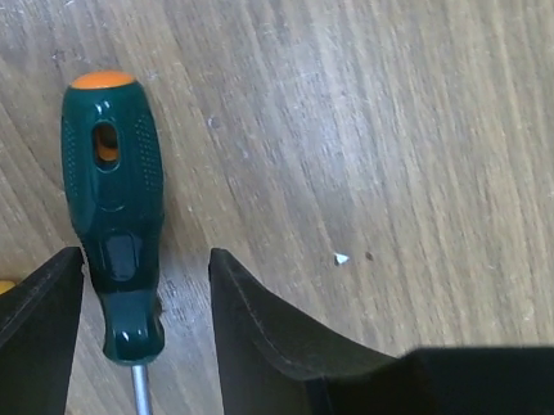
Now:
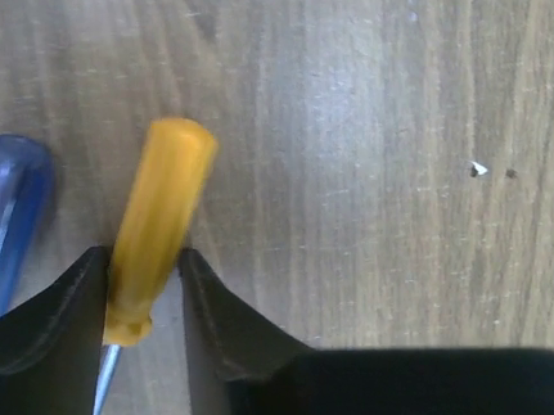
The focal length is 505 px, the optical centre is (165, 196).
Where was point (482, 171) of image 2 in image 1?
[344, 259]
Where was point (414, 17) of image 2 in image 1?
[243, 151]
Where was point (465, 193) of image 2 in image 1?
[336, 279]
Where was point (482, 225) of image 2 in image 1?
[360, 301]
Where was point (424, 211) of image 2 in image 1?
[306, 300]
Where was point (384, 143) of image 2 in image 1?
[253, 255]
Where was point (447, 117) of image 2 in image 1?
[300, 223]
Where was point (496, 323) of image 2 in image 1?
hidden
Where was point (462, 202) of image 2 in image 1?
[336, 286]
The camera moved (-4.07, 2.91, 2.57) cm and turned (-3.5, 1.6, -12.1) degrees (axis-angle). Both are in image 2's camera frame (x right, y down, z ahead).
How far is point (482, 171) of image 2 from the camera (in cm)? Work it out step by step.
Same point in image 1: (344, 259)
Lens distortion: small
Corrected for the turn = (344, 259) rotated by (3.5, -1.6, 12.1) degrees = (313, 262)
Disparity in x = 313 - 482 = -169 px
Pixels from centre = 313 - 165 = 148 px
Depth = (focal length · move right - pixels from centre · move ahead) / disparity = (505 · (-4.07) - 148 · 2.57) / (-169) = (-2055.35 - 380.36) / (-169) = -2435.71 / (-169) = 14.4 cm
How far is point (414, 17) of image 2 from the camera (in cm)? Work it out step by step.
Same point in image 1: (243, 151)
Lens distortion: small
Corrected for the turn = (243, 151) rotated by (3.5, -1.6, 12.1) degrees = (240, 136)
Disparity in x = 240 - 414 = -174 px
Pixels from centre = 240 - 165 = 75 px
Depth = (focal length · move right - pixels from centre · move ahead) / disparity = (505 · (-4.07) - 75 · 2.57) / (-174) = (-2055.35 - 192.75) / (-174) = -2248.1 / (-174) = 12.9 cm
